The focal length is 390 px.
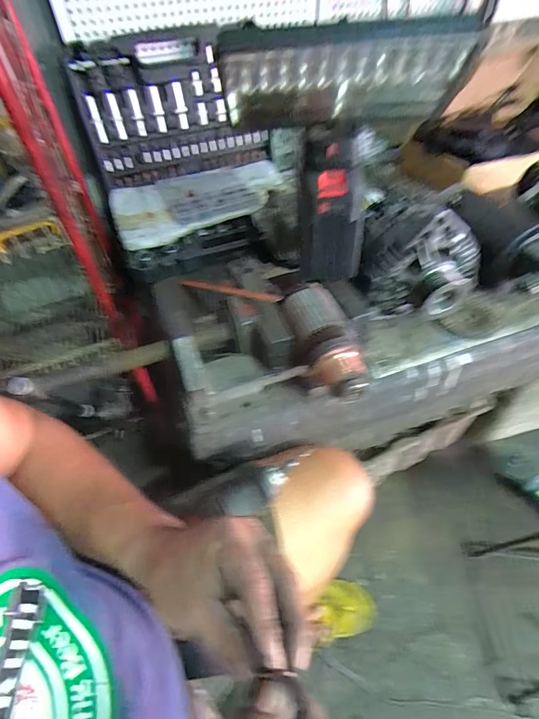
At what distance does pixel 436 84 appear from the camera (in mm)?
357

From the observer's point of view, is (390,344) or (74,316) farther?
(74,316)

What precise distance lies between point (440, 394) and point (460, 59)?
412mm

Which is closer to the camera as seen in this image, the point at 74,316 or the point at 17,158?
the point at 17,158

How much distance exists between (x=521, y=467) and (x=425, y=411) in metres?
0.548

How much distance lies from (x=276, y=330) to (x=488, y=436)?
2.754 ft

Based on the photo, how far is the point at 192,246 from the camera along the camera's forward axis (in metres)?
0.695

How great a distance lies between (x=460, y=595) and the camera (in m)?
0.839

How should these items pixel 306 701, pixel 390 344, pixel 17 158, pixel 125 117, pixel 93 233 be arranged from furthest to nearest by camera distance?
pixel 93 233 → pixel 125 117 → pixel 17 158 → pixel 390 344 → pixel 306 701

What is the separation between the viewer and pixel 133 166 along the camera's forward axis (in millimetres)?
812

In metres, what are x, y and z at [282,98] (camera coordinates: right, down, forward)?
(0.012, -0.244, 0.364)

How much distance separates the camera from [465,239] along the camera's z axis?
20.41 inches

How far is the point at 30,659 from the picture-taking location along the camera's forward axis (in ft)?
0.845

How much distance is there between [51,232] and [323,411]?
506 mm

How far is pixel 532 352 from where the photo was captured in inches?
23.84

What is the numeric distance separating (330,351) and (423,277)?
19.5 centimetres

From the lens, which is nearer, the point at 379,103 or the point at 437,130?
the point at 379,103

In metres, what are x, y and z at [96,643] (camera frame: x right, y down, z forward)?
(-0.129, 0.211, 0.290)

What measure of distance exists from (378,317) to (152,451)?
65.8 centimetres

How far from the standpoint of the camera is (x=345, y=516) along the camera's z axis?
1.465 ft

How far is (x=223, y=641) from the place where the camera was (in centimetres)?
26.0

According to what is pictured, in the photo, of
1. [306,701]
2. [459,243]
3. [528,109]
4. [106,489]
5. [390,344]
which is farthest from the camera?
[528,109]

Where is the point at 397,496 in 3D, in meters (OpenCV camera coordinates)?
(0.322, 0.345, 0.980)
